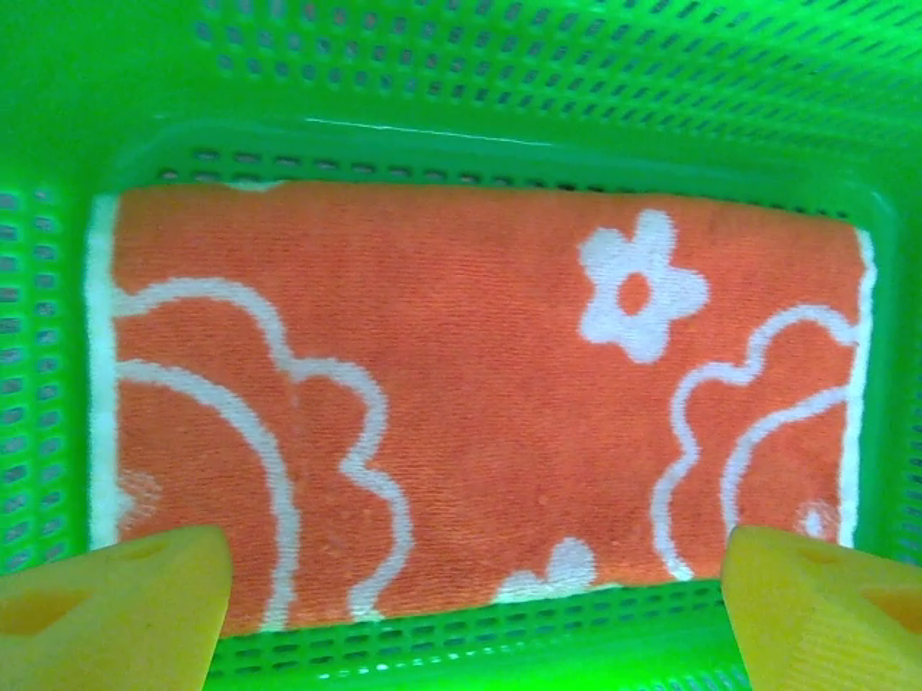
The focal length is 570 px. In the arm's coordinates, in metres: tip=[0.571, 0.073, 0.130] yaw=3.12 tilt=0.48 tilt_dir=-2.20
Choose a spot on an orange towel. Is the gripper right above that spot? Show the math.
Orange towel: at (476, 403)
Spot straight below the gripper: (399, 449)
Offset right in the picture ≈ 0.024 m
Offset up in the picture ≈ 0.014 m
Picture right, in the arm's axes = (cos(yaw), sin(yaw)) = (cos(3.12), sin(3.12)) = (-1.000, 0.022)
Picture up, in the arm's axes = (-sin(yaw), cos(yaw)) = (-0.022, -1.000)
Move = offset right · picture right + offset up · picture up = 0.024 · (-1.000, 0.022) + 0.014 · (-0.022, -1.000) = (-0.024, -0.013) m
Target = tip + move = (0.571, 0.073) + (-0.024, -0.013) = (0.547, 0.060) m
Distance to move = √((-0.024)² + (-0.013)²) = 0.027 m
Lined up (within 0.02 m)? 0.027 ≥ 0.02, so no
